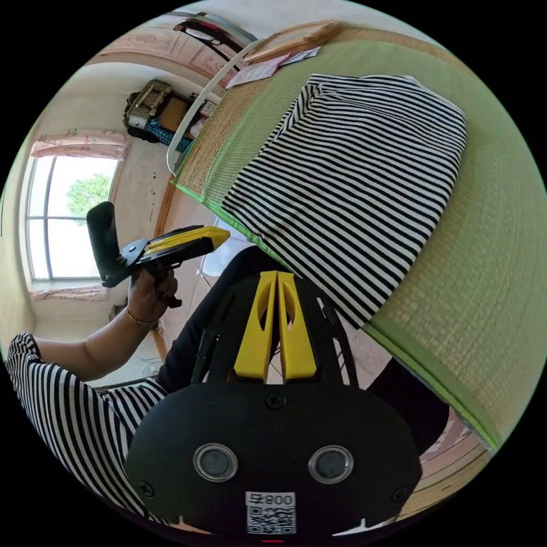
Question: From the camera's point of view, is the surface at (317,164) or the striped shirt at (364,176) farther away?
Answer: The surface at (317,164), by depth.

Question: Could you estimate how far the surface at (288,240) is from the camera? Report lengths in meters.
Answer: It's about 0.261 meters away.

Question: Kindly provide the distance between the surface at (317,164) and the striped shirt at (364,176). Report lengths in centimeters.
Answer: About 8.7 centimeters apart.

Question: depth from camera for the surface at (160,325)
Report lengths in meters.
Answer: It's roughly 2.981 meters from the lens.

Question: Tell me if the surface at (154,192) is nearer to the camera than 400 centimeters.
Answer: Yes

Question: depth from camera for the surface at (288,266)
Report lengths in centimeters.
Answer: Maybe 26.4 centimeters.

